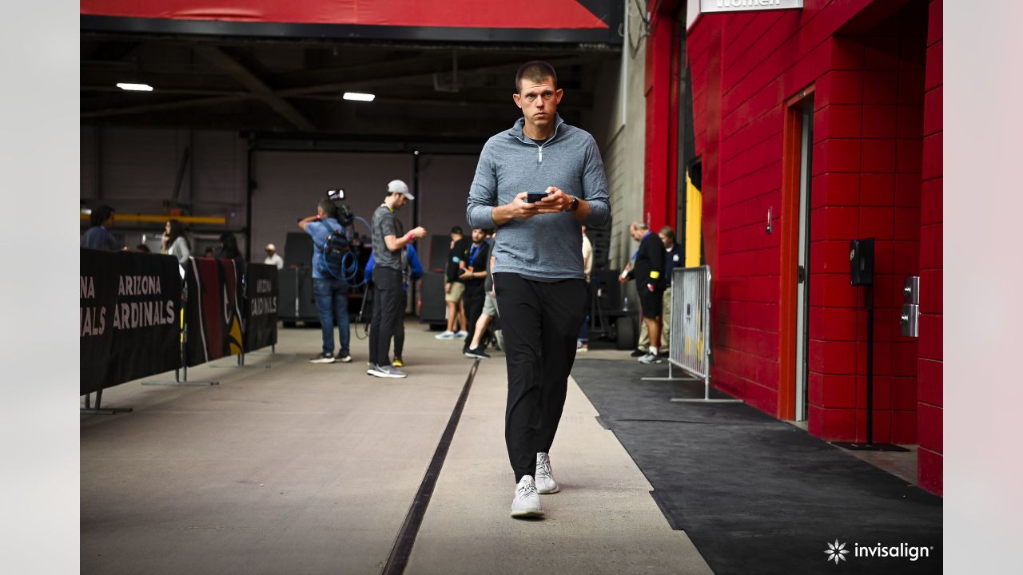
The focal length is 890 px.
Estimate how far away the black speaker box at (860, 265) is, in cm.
493.0
